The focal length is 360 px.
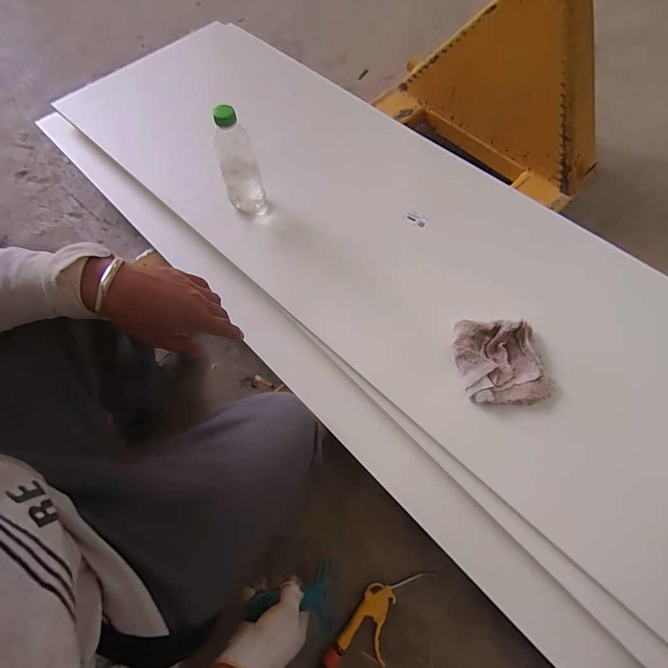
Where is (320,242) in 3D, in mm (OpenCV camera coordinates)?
(-30, -208, 812)

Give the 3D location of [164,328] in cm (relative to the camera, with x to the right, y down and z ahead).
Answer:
(-18.5, -0.6, 39.1)

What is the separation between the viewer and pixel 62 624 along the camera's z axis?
260mm

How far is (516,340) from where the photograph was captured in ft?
2.204

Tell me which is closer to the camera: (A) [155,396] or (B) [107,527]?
(B) [107,527]

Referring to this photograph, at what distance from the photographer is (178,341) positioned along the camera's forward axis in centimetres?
40.4

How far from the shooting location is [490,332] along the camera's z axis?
0.675 metres

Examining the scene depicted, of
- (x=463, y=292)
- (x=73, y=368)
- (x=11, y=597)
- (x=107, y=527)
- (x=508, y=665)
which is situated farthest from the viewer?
(x=463, y=292)

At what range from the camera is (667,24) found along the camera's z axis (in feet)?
4.413

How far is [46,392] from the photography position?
0.466m

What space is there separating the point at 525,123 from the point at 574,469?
858 millimetres

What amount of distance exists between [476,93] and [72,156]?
3.716ft

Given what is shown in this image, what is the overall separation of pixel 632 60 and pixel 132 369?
6.247 ft

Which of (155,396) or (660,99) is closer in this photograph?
(155,396)

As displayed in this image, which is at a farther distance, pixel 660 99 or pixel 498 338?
pixel 660 99

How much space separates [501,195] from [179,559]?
3.110 ft

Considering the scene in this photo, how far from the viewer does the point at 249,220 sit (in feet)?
2.724

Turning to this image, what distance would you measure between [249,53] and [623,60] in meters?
1.341

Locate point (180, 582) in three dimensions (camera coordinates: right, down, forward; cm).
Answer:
(-19.1, 31.0, 44.7)

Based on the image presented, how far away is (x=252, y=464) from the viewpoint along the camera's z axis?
528 millimetres

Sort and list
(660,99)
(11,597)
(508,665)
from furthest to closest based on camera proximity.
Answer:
(660,99) > (508,665) > (11,597)

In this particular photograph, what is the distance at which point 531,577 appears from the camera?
1.848 ft

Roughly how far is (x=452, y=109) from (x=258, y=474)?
1124 mm
